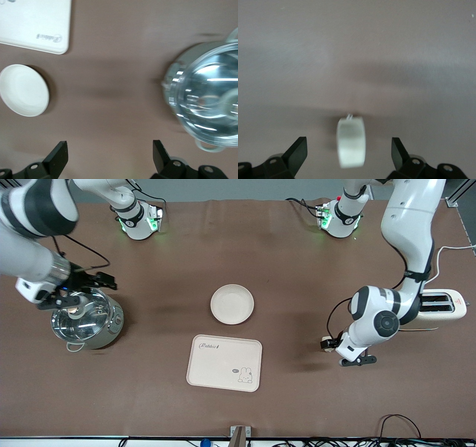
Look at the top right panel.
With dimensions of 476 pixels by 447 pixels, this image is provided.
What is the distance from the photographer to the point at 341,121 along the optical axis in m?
0.208

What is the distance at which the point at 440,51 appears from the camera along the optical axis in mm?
203

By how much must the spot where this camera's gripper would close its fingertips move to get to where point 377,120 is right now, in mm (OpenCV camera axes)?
(39, -18, 53)

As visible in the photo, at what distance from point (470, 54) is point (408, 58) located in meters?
0.090

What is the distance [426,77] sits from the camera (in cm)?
20.9

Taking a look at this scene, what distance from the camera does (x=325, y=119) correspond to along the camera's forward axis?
0.214m

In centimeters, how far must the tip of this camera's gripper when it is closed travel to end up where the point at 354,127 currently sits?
3.7

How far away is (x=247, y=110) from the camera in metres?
0.207

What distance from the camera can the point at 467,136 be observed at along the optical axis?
228 mm

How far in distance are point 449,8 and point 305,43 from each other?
20.0cm

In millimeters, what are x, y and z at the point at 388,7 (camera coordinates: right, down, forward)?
(40, -110, 190)

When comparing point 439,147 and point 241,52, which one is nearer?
point 241,52

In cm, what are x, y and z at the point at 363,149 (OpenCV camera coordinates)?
(0.7, 7.6, 19.0)

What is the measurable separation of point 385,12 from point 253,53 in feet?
0.610

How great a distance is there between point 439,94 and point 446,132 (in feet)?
0.207

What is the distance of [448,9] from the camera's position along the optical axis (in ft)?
0.634

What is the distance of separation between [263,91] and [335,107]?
10.5cm

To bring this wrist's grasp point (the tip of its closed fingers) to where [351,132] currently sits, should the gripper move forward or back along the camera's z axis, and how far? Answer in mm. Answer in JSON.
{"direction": "forward", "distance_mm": 28}

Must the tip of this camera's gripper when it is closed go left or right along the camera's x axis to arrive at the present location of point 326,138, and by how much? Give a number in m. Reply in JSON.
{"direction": "left", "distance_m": 0.038}

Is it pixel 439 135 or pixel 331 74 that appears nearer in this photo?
pixel 331 74

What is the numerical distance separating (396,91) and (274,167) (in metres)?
0.167

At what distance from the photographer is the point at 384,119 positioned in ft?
0.714

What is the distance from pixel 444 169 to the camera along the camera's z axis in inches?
3.67

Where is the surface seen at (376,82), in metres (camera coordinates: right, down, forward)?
(0.027, -0.013, 0.207)

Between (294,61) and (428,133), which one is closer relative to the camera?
(294,61)
